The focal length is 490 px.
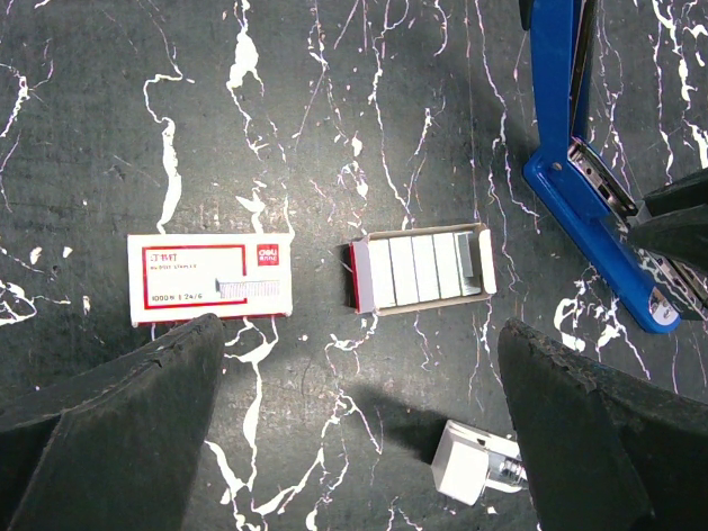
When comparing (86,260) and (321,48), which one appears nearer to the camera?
(86,260)

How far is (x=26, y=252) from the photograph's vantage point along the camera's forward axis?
0.675 ft

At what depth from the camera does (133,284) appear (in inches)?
8.07

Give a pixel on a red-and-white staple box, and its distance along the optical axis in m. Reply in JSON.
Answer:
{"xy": [211, 277], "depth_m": 0.214}

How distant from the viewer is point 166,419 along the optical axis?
0.11m

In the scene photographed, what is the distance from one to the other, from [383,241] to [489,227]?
6.9cm

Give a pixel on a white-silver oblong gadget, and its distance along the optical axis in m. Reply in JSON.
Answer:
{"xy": [475, 462], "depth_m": 0.196}

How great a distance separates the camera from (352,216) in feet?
0.83

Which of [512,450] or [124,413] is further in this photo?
[512,450]

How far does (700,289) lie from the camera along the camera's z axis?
0.29m

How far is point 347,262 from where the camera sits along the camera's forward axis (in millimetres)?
251

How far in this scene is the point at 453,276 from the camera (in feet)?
0.86

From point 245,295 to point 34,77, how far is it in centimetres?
12.8

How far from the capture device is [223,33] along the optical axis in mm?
233

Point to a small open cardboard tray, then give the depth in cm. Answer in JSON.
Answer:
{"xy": [486, 260], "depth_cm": 25.9}

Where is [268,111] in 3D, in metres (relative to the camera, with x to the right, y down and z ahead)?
(-0.042, -0.075, 0.239)

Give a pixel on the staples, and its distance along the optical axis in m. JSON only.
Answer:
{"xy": [422, 269], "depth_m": 0.257}

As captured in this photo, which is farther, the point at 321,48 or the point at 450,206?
the point at 450,206

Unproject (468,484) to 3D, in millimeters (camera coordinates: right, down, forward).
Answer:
(47, 89, 194)

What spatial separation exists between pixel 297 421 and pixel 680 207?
0.23m

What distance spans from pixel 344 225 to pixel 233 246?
6.0 cm
